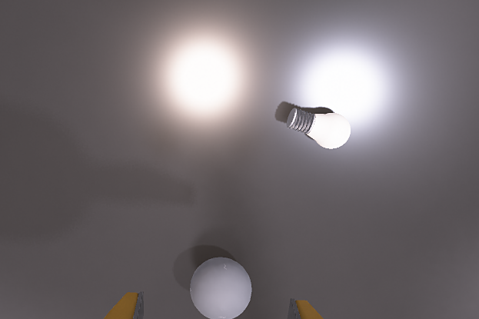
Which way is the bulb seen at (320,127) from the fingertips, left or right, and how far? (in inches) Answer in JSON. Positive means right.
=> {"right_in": 2}
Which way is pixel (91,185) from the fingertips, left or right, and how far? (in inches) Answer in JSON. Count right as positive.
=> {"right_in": -3}
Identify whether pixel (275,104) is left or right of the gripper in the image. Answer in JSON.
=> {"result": "right"}
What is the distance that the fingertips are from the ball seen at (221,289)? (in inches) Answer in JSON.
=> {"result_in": 3}
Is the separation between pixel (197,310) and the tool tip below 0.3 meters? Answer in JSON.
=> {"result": true}
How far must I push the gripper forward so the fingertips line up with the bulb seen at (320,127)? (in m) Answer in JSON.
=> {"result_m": 0.08}
